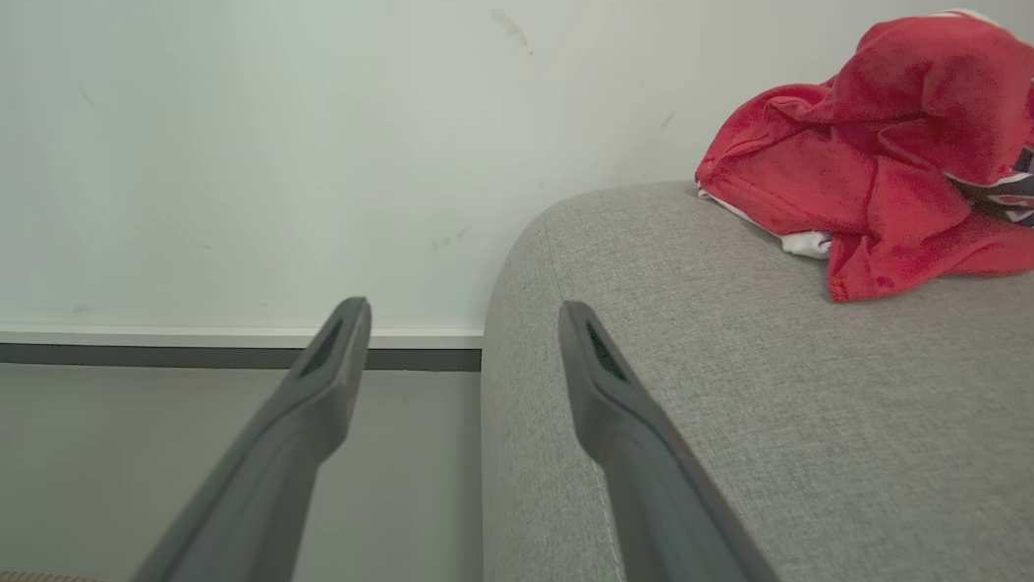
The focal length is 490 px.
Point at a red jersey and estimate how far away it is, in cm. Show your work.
Pixel: (904, 147)
Edge pixels: (875, 24), (922, 283)
Size in the image = √((922 - 875)² + (283 - 24)²) = 263 px
Actual size ≈ 11.7 cm
Depth = focal length · actual size / size in the image = 490 · 11.7 / 263 = 21.8 cm
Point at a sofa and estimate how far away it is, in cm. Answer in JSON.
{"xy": [727, 441], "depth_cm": 17.2}
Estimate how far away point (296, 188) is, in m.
0.516
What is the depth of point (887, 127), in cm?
22.7
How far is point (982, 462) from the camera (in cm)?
14.4
